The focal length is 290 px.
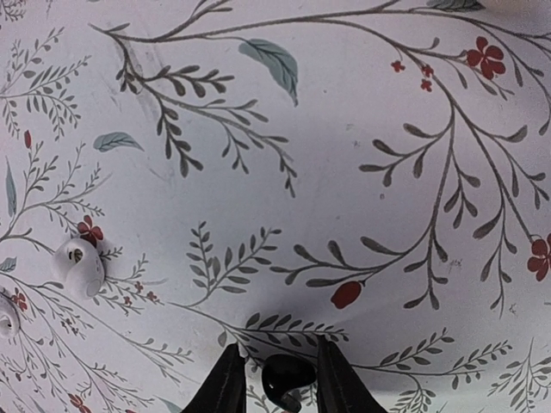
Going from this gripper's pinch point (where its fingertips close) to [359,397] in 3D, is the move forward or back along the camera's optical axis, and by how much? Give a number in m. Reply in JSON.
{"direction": "back", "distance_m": 0.034}

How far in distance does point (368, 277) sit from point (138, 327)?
0.092 metres

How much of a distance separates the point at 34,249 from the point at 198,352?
0.324ft

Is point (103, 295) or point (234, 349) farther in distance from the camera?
point (103, 295)

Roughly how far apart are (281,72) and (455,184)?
6.5 centimetres

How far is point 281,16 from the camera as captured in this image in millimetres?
83

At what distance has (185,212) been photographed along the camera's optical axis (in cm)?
9.5

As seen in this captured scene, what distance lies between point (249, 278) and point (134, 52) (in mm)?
93

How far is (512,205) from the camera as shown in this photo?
0.255ft

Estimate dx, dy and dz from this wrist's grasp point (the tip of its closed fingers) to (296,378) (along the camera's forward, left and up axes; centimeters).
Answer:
(0.0, -0.6, -1.0)

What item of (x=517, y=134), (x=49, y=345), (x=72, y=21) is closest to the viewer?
(x=517, y=134)

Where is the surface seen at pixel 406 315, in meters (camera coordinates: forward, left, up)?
(0.088, -0.044, -0.037)

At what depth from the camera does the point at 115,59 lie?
0.307ft

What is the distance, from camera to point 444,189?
0.082 meters

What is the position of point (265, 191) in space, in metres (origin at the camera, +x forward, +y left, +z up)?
(0.090, 0.003, 0.004)

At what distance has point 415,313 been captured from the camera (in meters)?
0.087

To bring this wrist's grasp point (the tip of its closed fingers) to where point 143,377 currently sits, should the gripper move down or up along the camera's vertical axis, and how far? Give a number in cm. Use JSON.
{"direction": "down", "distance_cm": 2.7}

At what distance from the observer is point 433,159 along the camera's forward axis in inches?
3.20

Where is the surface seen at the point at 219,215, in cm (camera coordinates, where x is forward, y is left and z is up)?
(9.4, 1.9, -0.4)

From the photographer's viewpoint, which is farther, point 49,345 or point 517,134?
point 49,345

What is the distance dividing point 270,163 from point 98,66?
8.3cm

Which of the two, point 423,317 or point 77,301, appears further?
point 77,301

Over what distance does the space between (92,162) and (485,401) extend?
19.5 cm

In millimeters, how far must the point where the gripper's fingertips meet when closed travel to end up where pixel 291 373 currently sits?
9

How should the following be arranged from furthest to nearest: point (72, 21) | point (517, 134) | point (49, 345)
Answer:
point (49, 345) → point (72, 21) → point (517, 134)

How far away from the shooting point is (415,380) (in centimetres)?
9.0

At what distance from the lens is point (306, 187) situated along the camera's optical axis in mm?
88
